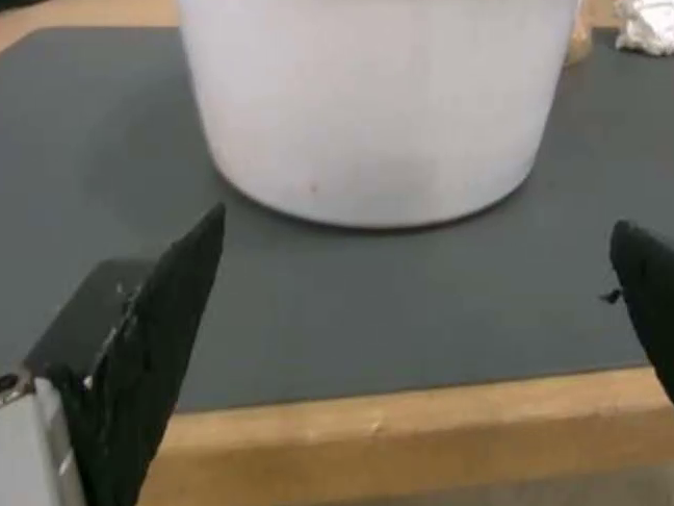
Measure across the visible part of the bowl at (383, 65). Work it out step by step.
Real span: about 17.1 cm
Edge pixels: (186, 56), (560, 74)
Span in the image = sqrt((560 - 186)^2 + (74 - 56)^2) = 374 px
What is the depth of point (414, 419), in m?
0.16
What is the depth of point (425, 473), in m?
0.16
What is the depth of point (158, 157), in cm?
27.0
